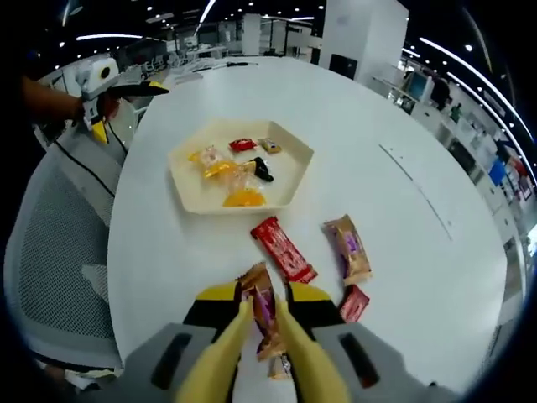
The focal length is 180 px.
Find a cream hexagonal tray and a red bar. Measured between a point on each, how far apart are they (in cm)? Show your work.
Cream hexagonal tray: at (291, 161), depth ~ 27.3 cm
Red bar: at (283, 249), depth ~ 18.2 cm
Gap in the image plane ~ 11.9 cm
Depth gap = 27.3 - 18.2 = 9.1 cm
Distance = sqrt(gap in the image plane**2 + depth gap**2) = sqrt(11.9**2 + 9.1**2) = 15.0 cm
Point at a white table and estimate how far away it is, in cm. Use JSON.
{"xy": [394, 210], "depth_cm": 23.7}
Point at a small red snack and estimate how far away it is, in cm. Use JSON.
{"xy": [354, 302], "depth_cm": 14.7}
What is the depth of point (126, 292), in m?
0.15
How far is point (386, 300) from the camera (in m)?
0.15
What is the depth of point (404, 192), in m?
0.26
